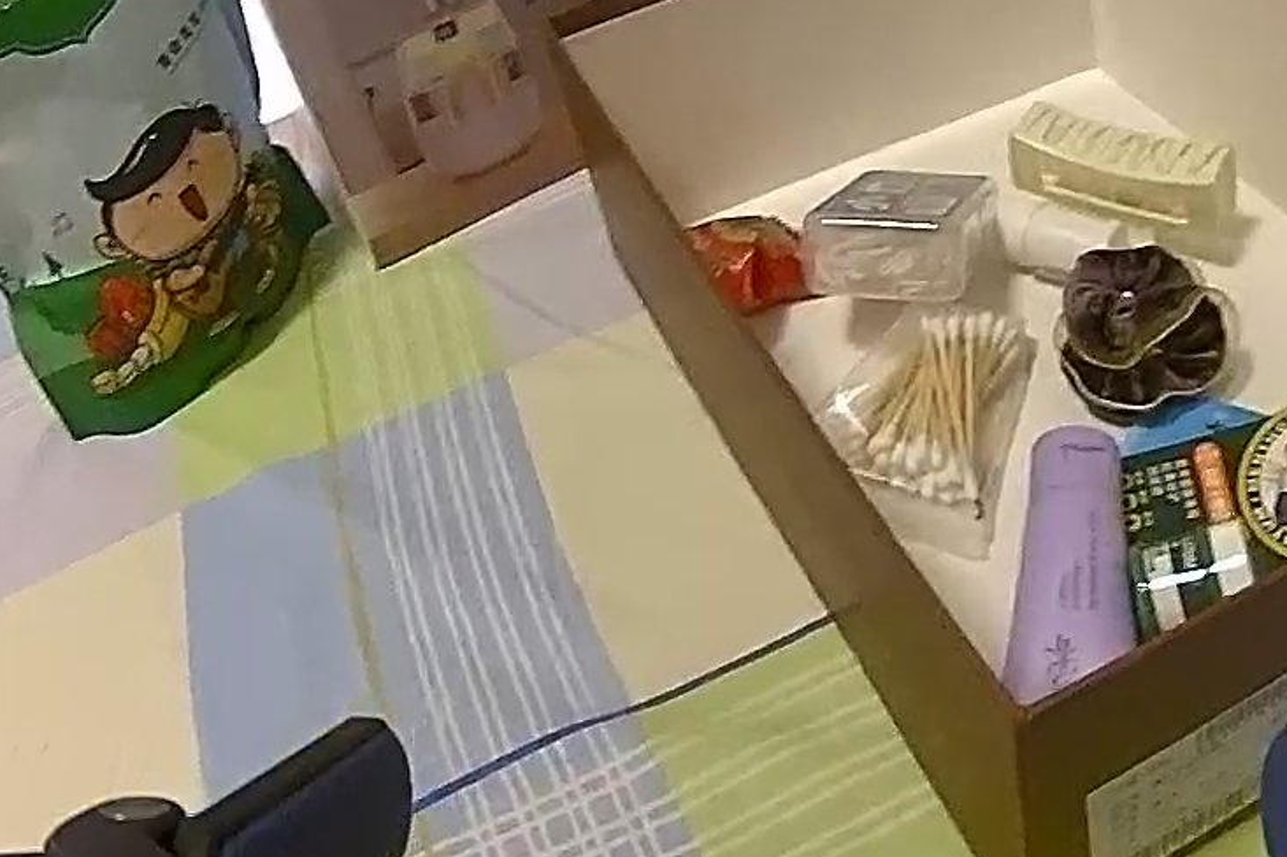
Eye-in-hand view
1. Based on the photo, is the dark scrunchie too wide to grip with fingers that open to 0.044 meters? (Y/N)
Y.
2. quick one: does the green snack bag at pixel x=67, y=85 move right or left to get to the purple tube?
Right.
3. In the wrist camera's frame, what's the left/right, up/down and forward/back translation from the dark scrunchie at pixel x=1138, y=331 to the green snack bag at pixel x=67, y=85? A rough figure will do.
Left: 0.38 meters, up: 0.10 meters, forward: 0.01 meters.
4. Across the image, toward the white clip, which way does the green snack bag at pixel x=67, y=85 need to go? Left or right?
Right.
